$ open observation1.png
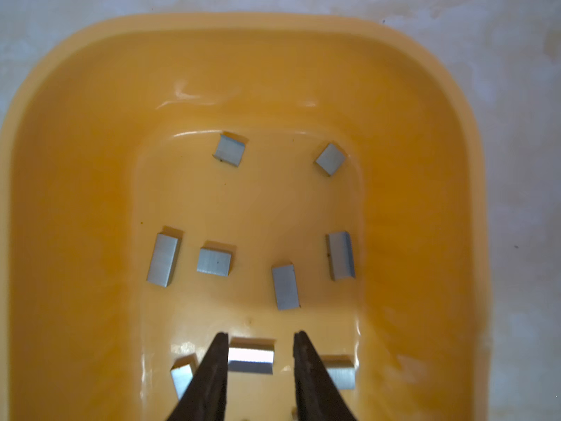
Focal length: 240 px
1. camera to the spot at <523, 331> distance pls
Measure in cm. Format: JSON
{"answer_cm": 16.2}
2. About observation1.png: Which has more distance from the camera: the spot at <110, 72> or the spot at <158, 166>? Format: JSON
{"answer": "spot at <158, 166>"}
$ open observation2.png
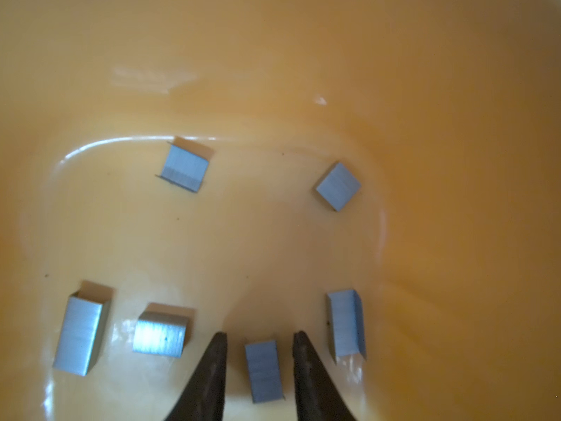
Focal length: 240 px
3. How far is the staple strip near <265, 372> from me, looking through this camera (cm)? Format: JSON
{"answer_cm": 9.5}
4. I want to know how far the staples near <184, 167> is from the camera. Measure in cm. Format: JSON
{"answer_cm": 8.7}
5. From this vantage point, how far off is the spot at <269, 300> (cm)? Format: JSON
{"answer_cm": 9.6}
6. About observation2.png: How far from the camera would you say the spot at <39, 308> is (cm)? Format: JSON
{"answer_cm": 8.4}
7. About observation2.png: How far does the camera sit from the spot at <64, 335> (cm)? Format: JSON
{"answer_cm": 8.1}
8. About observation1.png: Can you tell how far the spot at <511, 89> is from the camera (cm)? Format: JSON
{"answer_cm": 16.2}
